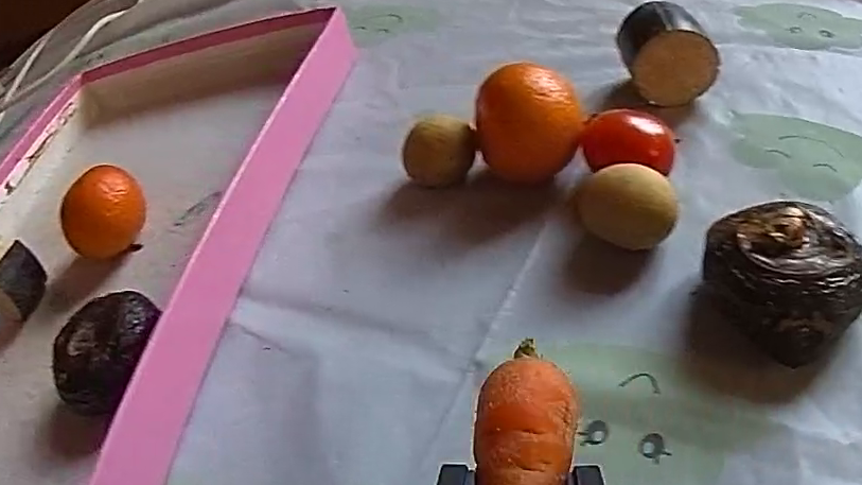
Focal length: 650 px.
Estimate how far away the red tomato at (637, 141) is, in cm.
20.7
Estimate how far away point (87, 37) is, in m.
0.404
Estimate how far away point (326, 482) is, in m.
0.161
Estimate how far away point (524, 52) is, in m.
0.281
